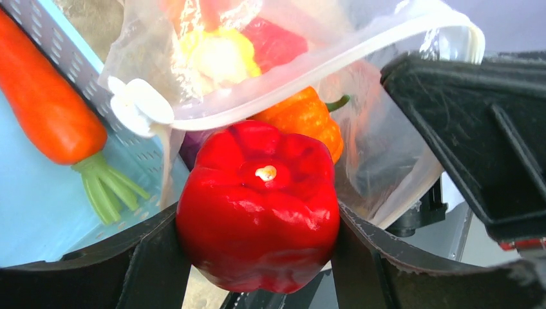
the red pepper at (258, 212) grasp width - 6 cm
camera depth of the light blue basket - 21 cm
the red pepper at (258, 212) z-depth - 10 cm
